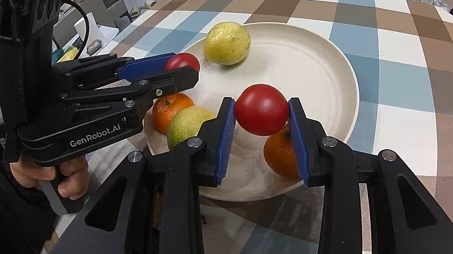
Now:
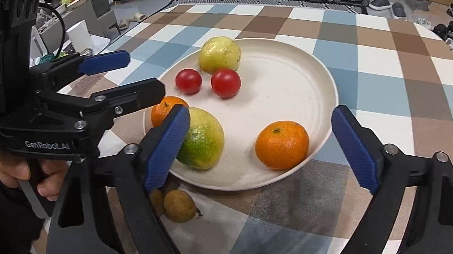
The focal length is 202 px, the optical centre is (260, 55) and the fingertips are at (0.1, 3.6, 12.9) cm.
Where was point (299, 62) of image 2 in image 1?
[314, 48]
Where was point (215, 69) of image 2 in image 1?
[221, 58]
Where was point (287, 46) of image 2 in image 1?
[301, 31]
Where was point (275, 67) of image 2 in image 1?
[289, 54]
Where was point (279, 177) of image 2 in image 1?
[292, 186]
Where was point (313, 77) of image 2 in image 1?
[330, 66]
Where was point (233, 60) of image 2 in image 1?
[242, 48]
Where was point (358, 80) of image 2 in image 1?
[379, 69]
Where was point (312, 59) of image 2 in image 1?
[329, 45]
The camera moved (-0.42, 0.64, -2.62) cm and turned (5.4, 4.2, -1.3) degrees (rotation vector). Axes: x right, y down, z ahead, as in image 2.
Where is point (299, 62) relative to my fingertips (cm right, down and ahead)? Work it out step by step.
Match in image 1: (314, 48)
Lens distortion: small
With the camera's turn undone = (314, 48) rotated by (-5.4, -4.2, 1.3) degrees = (298, 68)
Parallax in y = 68 - 62 = 6 px, too small to triangulate
Depth: about 25.9 cm
Right of the camera = (x - centre x) * depth / focal length = (299 - 260) * 25.9 / 202 = 5.0 cm
Down from the camera = (y - centre y) * depth / focal length = (62 - 55) * 25.9 / 202 = 0.9 cm
Offset = (right, down, depth) - fingertips = (5.0, 0.9, 25.9) - (0.1, 3.6, 12.9) = (4.9, -2.7, 13.0) cm
Is that point where the fingertips would close? no
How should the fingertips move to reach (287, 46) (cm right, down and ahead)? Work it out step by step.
Match in image 1: (301, 31)
Lens distortion: small
With the camera's turn undone = (301, 31) rotated by (-5.4, -4.2, 1.3) degrees = (286, 51)
Parallax in y = 51 - 46 = 5 px, too small to triangulate
Depth: about 27.1 cm
Right of the camera = (x - centre x) * depth / focal length = (287 - 260) * 27.1 / 202 = 3.6 cm
Down from the camera = (y - centre y) * depth / focal length = (46 - 55) * 27.1 / 202 = -1.2 cm
Offset = (right, down, depth) - fingertips = (3.6, -1.2, 27.1) - (0.1, 3.6, 12.9) = (3.5, -4.8, 14.2) cm
Is that point where the fingertips would close? no
